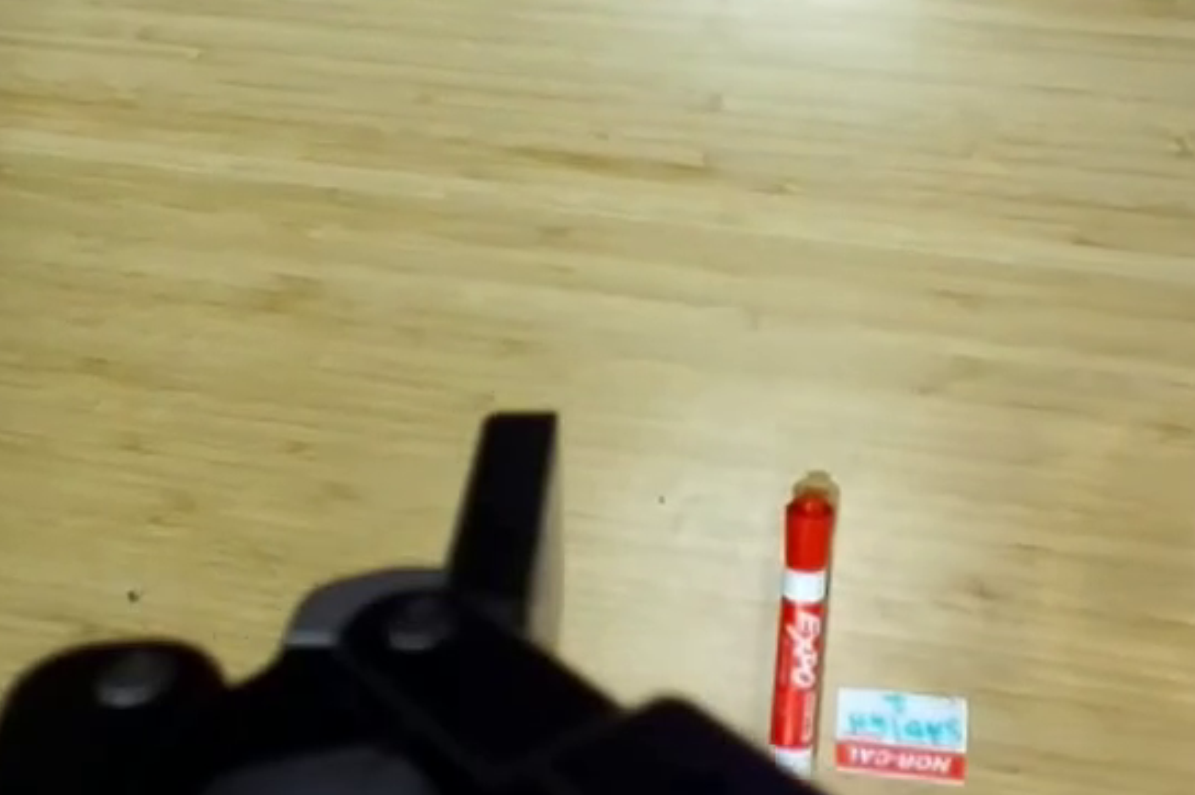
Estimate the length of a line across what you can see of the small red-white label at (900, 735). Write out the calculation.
Physical size ≈ 5.3 cm
Endpoints: (832, 728), (968, 742)
Size in the image = sqrt((968 - 832)^2 + (742 - 728)^2) = 137 px
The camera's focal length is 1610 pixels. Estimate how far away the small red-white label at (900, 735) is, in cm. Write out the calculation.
Depth = focal length * physical size / size in the image = 1610 * 5.3 / 137 = 62.3 cm
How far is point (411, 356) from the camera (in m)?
0.636
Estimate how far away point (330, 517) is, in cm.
66.5
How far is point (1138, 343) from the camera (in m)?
0.570
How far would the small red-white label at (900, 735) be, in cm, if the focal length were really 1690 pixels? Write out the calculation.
Depth = focal length * physical size / size in the image = 1690 * 5.3 / 137 = 65.4 cm
